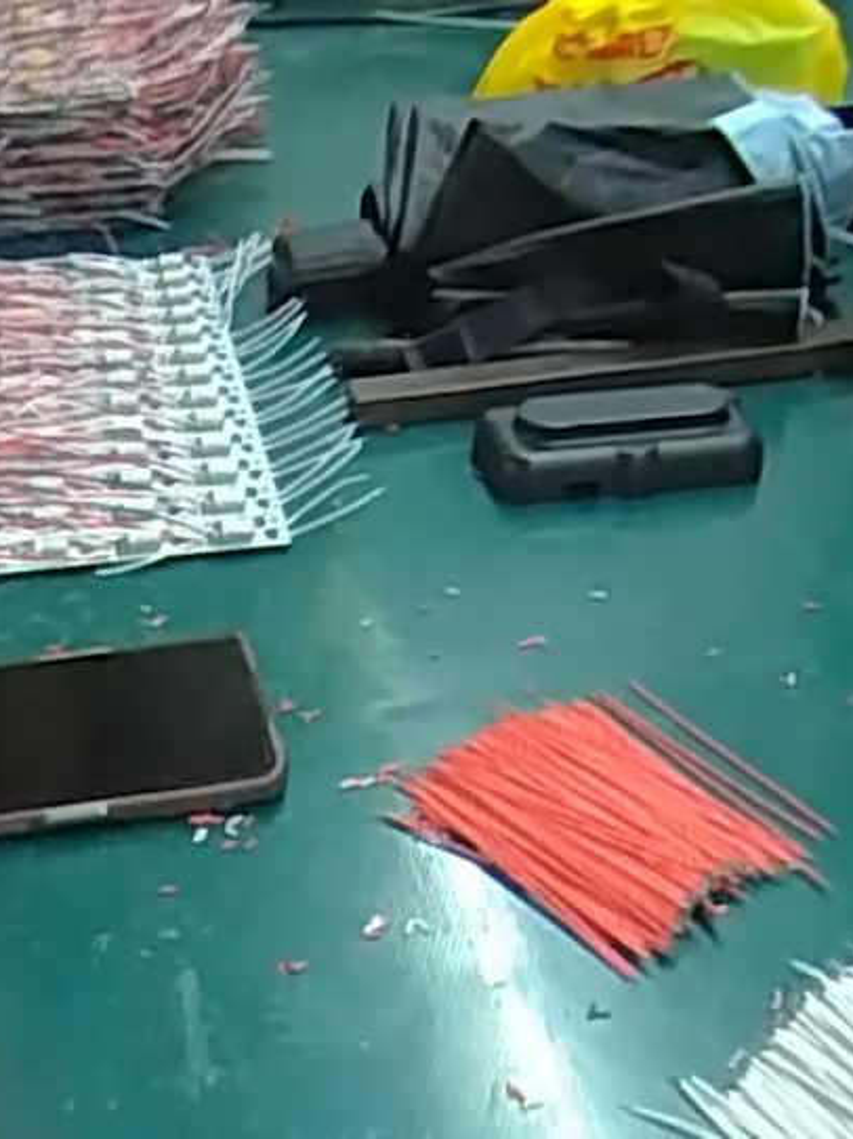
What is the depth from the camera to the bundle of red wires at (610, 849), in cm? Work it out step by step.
Edges: (392, 820), (829, 832)
Actual span parallel to the image plane ≈ 12.6 cm
Span in pixels = √((829 − 392)² + (832 − 820)²) = 437 px
Focal length ≈ 1450 px
Distance from the camera = focal length × actual span ÷ span in pixels = 1450 × 12.6 ÷ 437 = 41.8 cm
